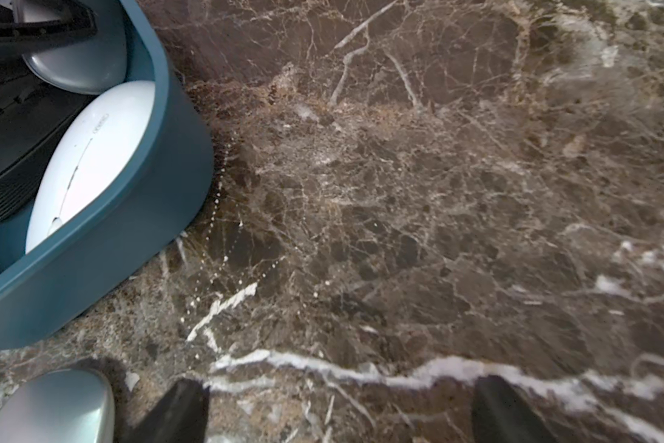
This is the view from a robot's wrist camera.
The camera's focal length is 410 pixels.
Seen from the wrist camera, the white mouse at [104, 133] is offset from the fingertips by 11.1cm left.
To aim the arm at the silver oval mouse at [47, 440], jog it 11.3cm left and 7.3cm down.
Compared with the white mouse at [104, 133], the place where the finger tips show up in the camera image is lower.
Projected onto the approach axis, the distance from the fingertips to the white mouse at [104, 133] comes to 11.8cm.
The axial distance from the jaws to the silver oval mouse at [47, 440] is 3.6cm.
